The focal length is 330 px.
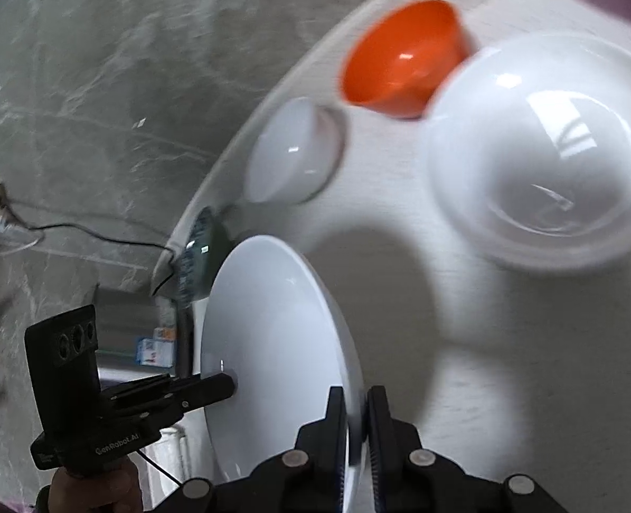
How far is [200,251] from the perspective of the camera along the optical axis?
1.575 ft

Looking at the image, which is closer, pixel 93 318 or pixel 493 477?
pixel 493 477

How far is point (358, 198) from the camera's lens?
24.7 cm

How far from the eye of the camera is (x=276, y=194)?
0.265 m

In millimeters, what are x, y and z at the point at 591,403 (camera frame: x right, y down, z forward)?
(119, 58, 89)

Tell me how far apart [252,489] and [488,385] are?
0.126 m

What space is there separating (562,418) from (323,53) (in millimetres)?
322

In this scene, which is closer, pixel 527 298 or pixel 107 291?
pixel 527 298

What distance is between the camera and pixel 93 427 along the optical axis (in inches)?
5.64

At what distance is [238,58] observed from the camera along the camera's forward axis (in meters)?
0.267

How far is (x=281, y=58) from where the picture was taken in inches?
10.66

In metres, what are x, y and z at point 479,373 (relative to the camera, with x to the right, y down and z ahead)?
(0.083, 0.057, 0.139)

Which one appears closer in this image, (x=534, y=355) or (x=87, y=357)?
(x=534, y=355)

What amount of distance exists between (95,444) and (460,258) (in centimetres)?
25.0

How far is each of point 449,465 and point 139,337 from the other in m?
0.504

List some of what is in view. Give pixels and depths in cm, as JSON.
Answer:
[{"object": "deep white plate", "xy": [558, 159], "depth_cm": 12.8}, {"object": "orange bowl", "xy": [399, 69], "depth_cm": 23.0}]

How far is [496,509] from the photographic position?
0.049 metres

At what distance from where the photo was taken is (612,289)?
0.313ft
